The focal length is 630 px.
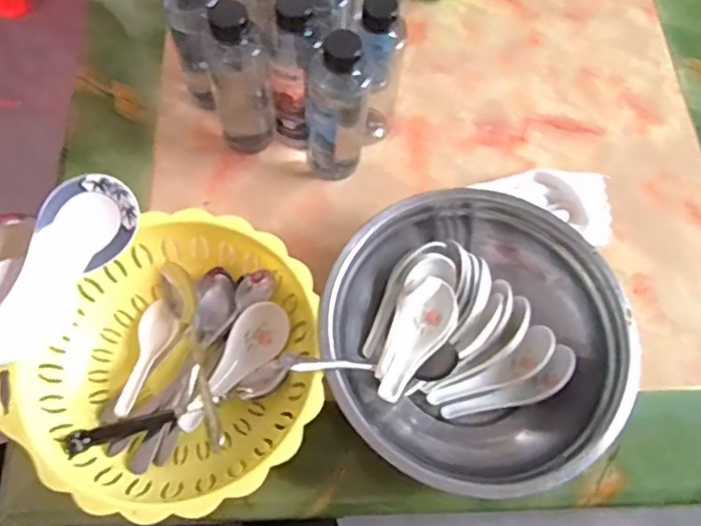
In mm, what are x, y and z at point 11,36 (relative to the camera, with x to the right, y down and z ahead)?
(-715, -478, 1316)

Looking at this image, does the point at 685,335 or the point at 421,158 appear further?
the point at 421,158

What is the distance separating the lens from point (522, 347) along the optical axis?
57.9 centimetres

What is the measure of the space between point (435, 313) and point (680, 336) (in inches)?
9.39

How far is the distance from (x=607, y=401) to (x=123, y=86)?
22.49 inches

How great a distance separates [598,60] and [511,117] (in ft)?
0.475

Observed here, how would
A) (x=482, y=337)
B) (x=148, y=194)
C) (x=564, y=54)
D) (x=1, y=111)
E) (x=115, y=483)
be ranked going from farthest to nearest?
(x=1, y=111) → (x=564, y=54) → (x=148, y=194) → (x=482, y=337) → (x=115, y=483)

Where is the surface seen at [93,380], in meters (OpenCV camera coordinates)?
(-0.223, 0.102, 0.550)

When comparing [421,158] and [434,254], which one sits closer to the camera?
[434,254]

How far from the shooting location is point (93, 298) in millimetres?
562

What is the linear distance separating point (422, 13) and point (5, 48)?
99.0 cm

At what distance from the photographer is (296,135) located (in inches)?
25.60

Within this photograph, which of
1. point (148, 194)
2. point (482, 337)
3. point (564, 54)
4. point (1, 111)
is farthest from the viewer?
point (1, 111)

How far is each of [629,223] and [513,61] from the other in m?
0.227

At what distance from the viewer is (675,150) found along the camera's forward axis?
2.198ft

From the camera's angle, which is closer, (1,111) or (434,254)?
(434,254)

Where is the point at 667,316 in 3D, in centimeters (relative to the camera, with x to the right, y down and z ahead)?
(30.5, 5.1, 60.6)

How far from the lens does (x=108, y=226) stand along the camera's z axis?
0.469 m

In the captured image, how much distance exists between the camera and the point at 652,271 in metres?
0.620

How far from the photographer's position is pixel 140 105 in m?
0.675

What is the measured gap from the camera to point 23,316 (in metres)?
0.433

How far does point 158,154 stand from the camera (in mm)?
656

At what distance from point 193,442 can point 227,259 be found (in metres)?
0.162
